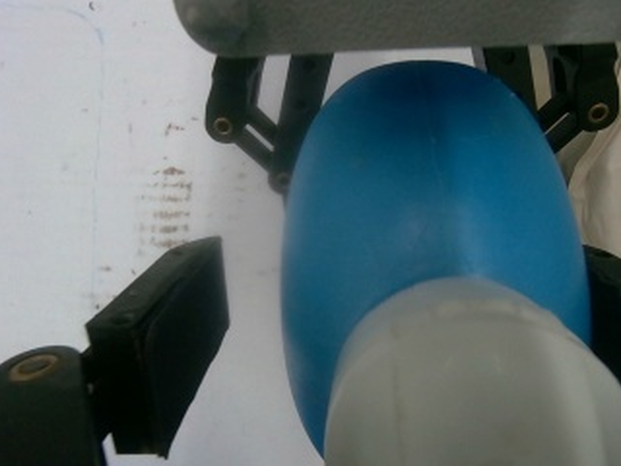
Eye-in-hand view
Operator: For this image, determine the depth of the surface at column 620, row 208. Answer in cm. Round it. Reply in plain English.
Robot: The surface at column 620, row 208 appears at a camera distance of 36 centimeters.
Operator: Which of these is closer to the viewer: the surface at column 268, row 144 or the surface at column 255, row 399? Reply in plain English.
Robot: Between the surface at column 268, row 144 and the surface at column 255, row 399, the one that comes first in depth is the surface at column 268, row 144.
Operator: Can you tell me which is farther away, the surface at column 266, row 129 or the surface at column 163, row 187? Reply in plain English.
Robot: Of the surface at column 266, row 129 and the surface at column 163, row 187, the camera is farther from the surface at column 163, row 187.
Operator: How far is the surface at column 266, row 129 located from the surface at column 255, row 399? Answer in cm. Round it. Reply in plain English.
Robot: The vector from the surface at column 266, row 129 to the surface at column 255, row 399 has a length of 28 centimeters.
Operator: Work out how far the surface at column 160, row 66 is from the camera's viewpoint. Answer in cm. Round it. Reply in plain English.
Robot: The photo places the surface at column 160, row 66 at a depth of 33 centimeters.
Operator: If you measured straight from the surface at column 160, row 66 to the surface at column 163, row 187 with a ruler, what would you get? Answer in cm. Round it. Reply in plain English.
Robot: Measured in 3D, the distance from the surface at column 160, row 66 to the surface at column 163, row 187 is 9 centimeters.
